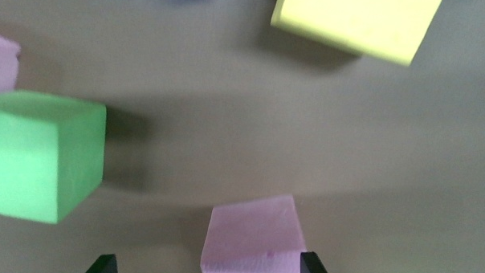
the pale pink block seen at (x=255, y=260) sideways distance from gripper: 25 mm right.
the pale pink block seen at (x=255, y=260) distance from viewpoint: 169 mm.
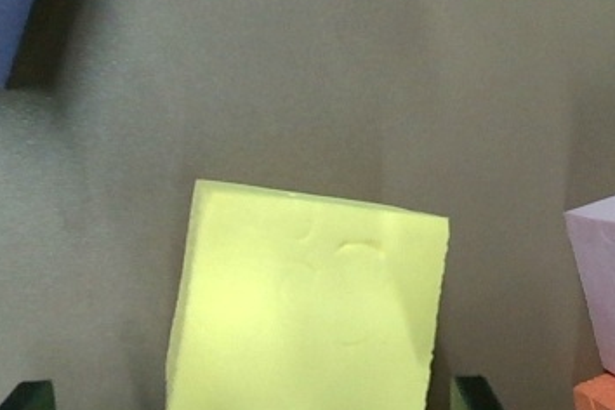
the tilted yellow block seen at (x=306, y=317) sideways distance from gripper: 13 mm right.
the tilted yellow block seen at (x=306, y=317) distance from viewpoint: 163 mm.
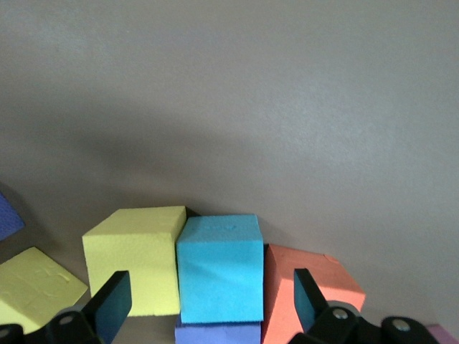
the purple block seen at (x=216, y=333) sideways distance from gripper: 1 mm right.
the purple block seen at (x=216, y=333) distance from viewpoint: 198 mm.
